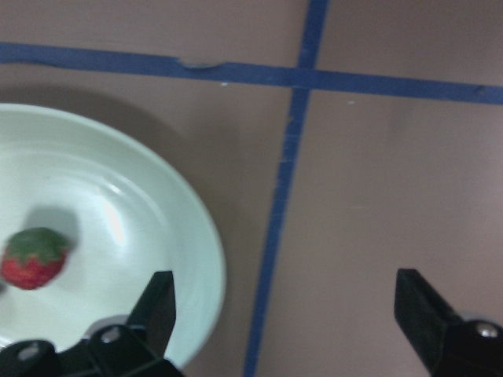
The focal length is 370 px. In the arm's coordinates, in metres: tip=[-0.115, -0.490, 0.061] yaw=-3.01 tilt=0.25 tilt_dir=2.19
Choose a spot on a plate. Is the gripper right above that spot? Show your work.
Plate: at (77, 178)
Spot straight below the gripper: (266, 207)
Offset right in the image: about -0.098 m
Offset up in the image: about 0.030 m
Image right, in the arm's axes = (cos(yaw), sin(yaw)) = (cos(-3.01), sin(-3.01)) = (-0.991, -0.131)
Image up, in the arm's axes = (-sin(yaw), cos(yaw)) = (0.131, -0.991)
Move = offset right * image right + offset up * image up = -0.098 * (-0.991, -0.131) + 0.030 * (0.131, -0.991) = (0.101, -0.017) m
New position = tip + move = (-0.115, -0.490) + (0.101, -0.017) = (-0.014, -0.507) m
Length of the move = sqrt(0.101^2 + (-0.017)^2) = 0.102 m
Lined up (within 0.02 m)? 0.102 >= 0.02, so no
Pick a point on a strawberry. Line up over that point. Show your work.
Strawberry: at (35, 251)
Spot straight below the gripper: (266, 207)
Offset right in the image: about -0.118 m
Offset up in the image: about 0.000 m
Image right, in the arm's axes = (cos(yaw), sin(yaw)) = (cos(-3.01), sin(-3.01)) = (-0.991, -0.131)
Image up, in the arm's axes = (-sin(yaw), cos(yaw)) = (0.131, -0.991)
Move = offset right * image right + offset up * image up = -0.118 * (-0.991, -0.131) + 0.000 * (0.131, -0.991) = (0.117, 0.015) m
New position = tip + move = (-0.115, -0.490) + (0.117, 0.015) = (0.002, -0.475) m
Length of the move = sqrt(0.117^2 + 0.015^2) = 0.118 m
Lined up to begin with (within 0.02 m)? 0.118 >= 0.02, so no
